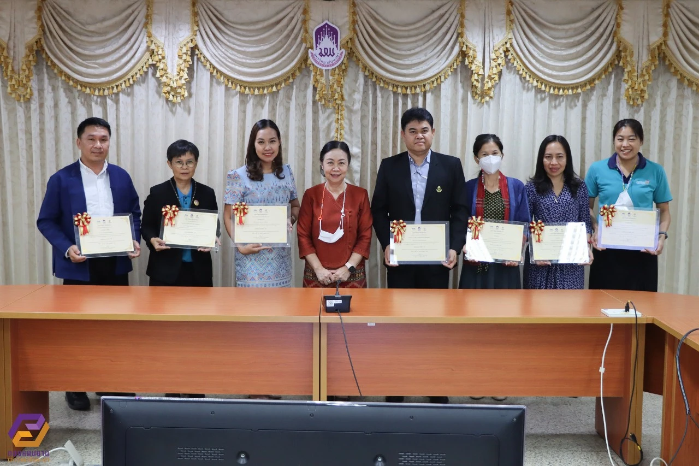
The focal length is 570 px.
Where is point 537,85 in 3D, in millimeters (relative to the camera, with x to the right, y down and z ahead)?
(1294, -1014, 3906)

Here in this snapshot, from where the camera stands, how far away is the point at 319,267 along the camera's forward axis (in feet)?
10.3

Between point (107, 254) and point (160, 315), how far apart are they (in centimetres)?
98

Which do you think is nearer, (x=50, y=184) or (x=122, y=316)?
(x=122, y=316)

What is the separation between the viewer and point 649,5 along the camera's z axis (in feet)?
12.5

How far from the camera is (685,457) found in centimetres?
221

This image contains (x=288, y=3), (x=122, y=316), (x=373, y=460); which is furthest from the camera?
(x=288, y=3)

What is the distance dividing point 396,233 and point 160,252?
1332mm

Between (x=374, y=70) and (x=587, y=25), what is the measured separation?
1.48 metres

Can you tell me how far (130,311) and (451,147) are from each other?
100 inches

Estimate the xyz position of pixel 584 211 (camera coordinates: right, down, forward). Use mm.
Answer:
(1352, -123, 3273)

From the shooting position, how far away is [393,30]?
12.7 ft

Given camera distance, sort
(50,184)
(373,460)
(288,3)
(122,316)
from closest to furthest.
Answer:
(373,460), (122,316), (50,184), (288,3)

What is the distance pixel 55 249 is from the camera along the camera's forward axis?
125 inches

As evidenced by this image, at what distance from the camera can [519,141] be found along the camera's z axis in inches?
157

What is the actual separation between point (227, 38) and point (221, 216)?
48.1 inches

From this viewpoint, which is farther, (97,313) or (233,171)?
(233,171)

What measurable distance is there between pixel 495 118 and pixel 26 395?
3.25 meters

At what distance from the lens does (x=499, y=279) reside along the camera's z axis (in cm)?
325

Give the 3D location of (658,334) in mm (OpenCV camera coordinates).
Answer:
(1326, 435, 2434)

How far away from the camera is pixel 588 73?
3.87m

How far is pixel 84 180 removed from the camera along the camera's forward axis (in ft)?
10.4

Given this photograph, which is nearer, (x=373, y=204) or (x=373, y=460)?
(x=373, y=460)
